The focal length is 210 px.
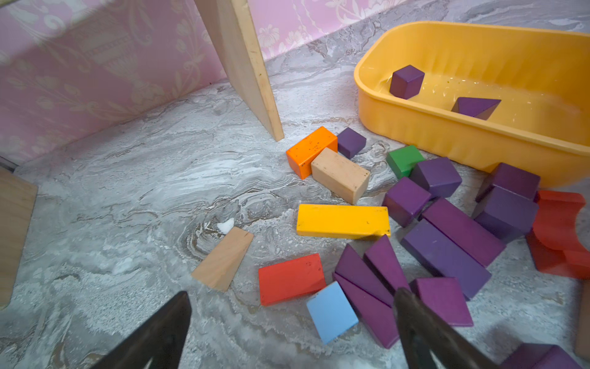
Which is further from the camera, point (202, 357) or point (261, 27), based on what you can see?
point (261, 27)

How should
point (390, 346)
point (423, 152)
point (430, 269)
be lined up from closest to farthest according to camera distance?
point (390, 346) → point (430, 269) → point (423, 152)

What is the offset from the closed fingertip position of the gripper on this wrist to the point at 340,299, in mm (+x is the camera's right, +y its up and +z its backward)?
(37, -35, -65)

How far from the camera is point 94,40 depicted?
352mm

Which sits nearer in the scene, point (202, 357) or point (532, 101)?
point (202, 357)

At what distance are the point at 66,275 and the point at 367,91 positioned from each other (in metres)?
0.411

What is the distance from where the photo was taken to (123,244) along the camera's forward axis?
26.1 centimetres

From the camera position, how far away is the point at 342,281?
0.548 feet

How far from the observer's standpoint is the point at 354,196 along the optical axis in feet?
0.701

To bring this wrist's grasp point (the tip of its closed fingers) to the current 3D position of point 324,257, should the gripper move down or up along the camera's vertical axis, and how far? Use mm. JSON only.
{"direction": "down", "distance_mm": 21}

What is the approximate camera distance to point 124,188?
314mm

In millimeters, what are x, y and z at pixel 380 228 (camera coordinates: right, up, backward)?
(84, -42, -199)

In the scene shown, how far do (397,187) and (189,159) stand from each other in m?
0.291

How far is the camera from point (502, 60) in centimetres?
25.9

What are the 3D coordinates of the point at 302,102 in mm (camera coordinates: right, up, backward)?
(17, 122, -344)

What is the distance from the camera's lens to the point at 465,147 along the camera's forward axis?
0.213 meters

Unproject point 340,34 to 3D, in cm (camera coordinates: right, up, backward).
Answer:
(10.0, 29.0, -44.0)

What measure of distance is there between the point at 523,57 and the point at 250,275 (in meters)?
0.395

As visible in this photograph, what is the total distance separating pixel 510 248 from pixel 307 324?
0.190 metres

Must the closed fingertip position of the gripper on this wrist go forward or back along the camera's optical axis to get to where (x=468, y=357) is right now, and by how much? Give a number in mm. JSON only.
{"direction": "back", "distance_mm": 37}

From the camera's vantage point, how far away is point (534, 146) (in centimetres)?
17.4

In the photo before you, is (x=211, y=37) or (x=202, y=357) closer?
(x=202, y=357)

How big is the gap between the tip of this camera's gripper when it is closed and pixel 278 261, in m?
0.122

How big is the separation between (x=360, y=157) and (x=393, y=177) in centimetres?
4.5

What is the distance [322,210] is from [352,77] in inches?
9.70

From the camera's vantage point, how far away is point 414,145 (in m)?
0.240

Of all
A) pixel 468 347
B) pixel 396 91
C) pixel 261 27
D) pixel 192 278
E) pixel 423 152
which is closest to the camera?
pixel 468 347
